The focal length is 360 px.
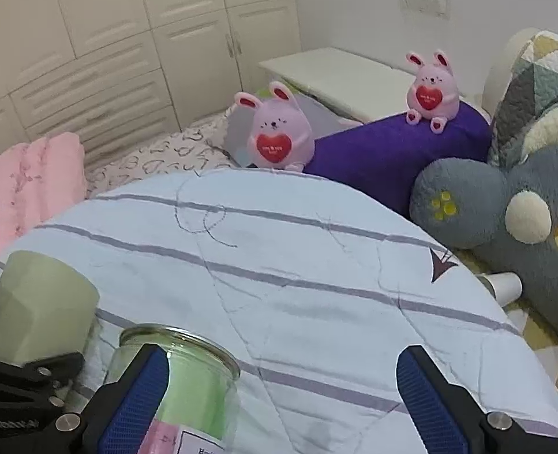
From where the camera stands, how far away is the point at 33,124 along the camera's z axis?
146.8 cm

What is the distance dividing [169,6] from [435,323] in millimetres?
1849

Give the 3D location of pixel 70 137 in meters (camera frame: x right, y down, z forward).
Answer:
(-0.851, -0.383, 1.254)

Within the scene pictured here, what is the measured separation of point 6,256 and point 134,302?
21.6 cm

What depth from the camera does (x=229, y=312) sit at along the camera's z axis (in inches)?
9.11

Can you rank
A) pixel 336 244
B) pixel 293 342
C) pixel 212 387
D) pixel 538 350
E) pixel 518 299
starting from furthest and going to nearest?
1. pixel 518 299
2. pixel 538 350
3. pixel 336 244
4. pixel 293 342
5. pixel 212 387

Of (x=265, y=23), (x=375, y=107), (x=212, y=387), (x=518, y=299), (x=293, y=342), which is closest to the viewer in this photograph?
(x=212, y=387)

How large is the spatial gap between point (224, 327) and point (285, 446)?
3.49 inches

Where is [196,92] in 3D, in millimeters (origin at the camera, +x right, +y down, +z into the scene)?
(-446, -740, 1812)

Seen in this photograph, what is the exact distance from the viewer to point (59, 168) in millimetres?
1032

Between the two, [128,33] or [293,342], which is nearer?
[293,342]

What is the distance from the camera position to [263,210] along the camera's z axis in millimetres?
305

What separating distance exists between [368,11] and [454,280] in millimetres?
1427

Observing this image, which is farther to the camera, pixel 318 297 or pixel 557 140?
pixel 557 140

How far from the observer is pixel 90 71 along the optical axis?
4.874 ft

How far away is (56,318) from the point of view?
0.598ft

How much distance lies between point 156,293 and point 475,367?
0.224 metres

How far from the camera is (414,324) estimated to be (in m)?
0.203

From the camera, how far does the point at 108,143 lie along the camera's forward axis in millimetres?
1732

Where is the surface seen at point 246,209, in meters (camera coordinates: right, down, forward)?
(-0.028, -0.015, 0.309)

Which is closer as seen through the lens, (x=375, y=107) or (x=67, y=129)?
(x=375, y=107)

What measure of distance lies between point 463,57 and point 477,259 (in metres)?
0.730

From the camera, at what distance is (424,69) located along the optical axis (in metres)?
0.639
